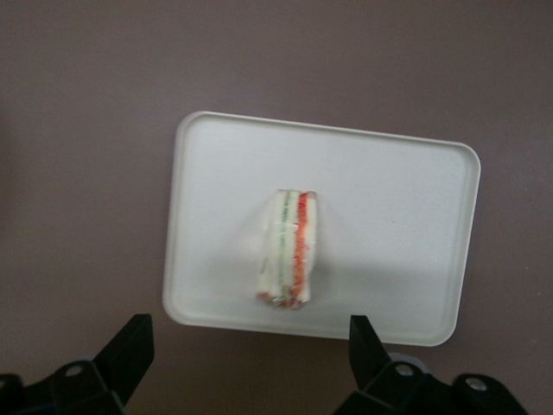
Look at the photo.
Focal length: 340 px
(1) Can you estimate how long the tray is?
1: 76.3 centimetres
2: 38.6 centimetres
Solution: 2
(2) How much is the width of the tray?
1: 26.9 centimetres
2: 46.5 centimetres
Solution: 1
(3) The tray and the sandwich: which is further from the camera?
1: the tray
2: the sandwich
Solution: 1
